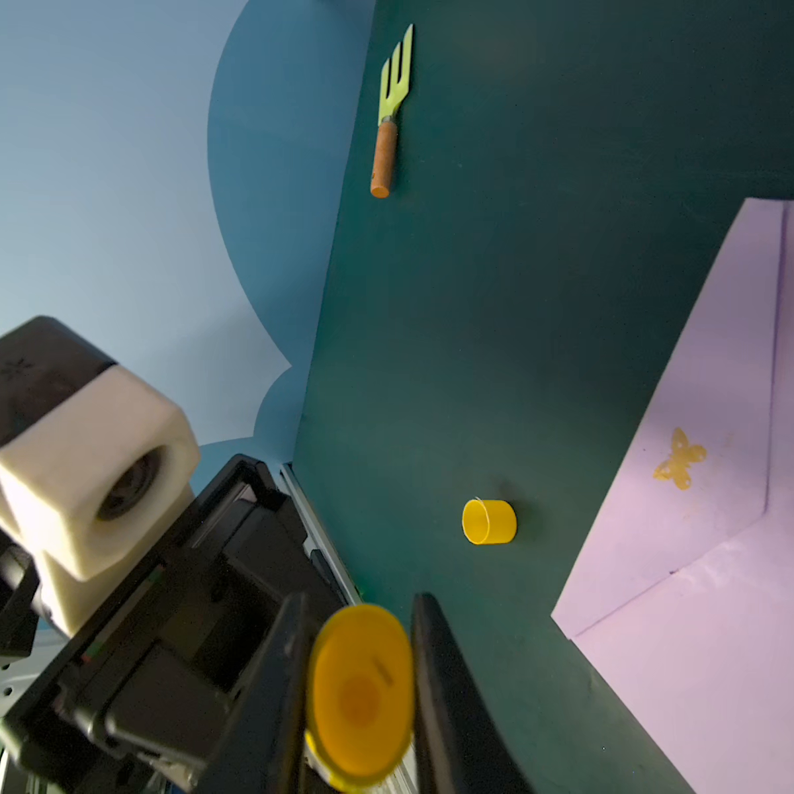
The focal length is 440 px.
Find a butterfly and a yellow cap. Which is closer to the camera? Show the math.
Butterfly: pixel (687, 453), depth: about 20.4 cm
Yellow cap: pixel (361, 701), depth: about 7.5 cm
Comparison: 7.5 < 20.4
Answer: yellow cap
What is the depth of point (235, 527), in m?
0.150
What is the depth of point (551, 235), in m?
0.290
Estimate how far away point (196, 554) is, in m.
0.143
